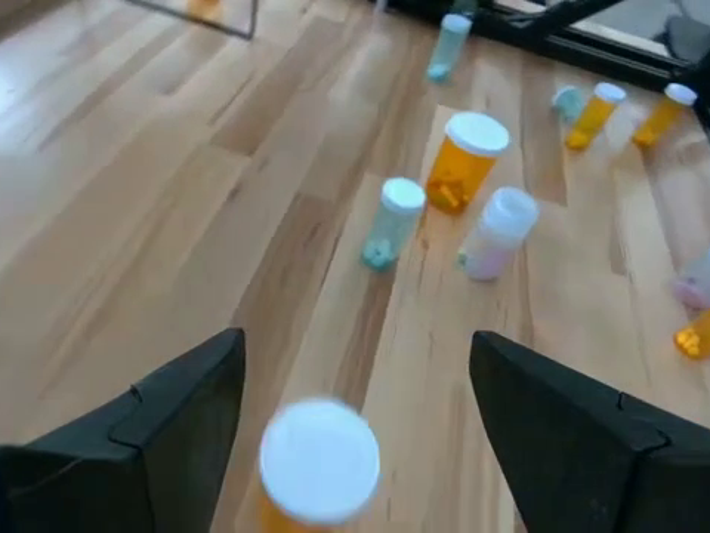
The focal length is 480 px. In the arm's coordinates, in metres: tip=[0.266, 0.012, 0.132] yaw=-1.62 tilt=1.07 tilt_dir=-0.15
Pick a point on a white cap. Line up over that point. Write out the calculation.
White cap: at (318, 453)
Spot straight below the gripper: (310, 473)
Offset right in the image ≈ 0.003 m
Offset up in the image ≈ 0.007 m
Image right, in the arm's axes = (cos(yaw), sin(yaw)) = (cos(-1.62), sin(-1.62)) = (-0.049, -0.999)
Image up, in the arm's axes = (-sin(yaw), cos(yaw)) = (0.999, -0.049)
Move = offset right × image right + offset up × image up = 0.003 × (-0.049, -0.999) + 0.007 × (0.999, -0.049) = (0.007, -0.003) m
New position = tip + move = (0.266, 0.012) + (0.007, -0.003) = (0.273, 0.009) m
Distance to move = √(0.007² + (-0.003)²) = 0.008 m
Lined up before moving (within 0.02 m)? 0.008 < 0.02, so yes
